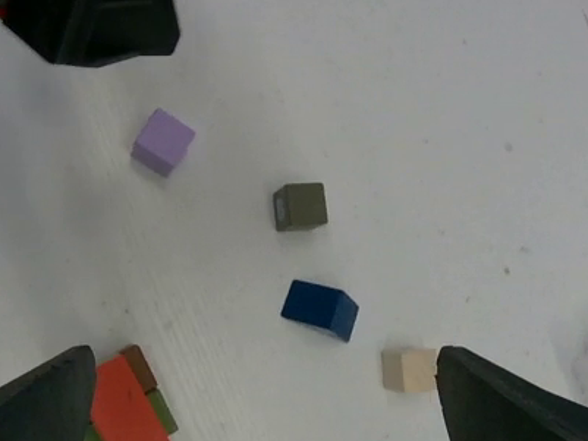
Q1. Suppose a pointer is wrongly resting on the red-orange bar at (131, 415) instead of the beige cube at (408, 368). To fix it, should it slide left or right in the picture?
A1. Right

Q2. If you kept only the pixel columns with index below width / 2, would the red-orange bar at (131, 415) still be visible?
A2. Yes

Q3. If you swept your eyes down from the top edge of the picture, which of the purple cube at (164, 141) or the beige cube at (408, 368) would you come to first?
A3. The purple cube

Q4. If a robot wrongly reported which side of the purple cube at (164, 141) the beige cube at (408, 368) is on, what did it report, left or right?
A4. Left

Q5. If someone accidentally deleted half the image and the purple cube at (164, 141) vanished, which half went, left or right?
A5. Left

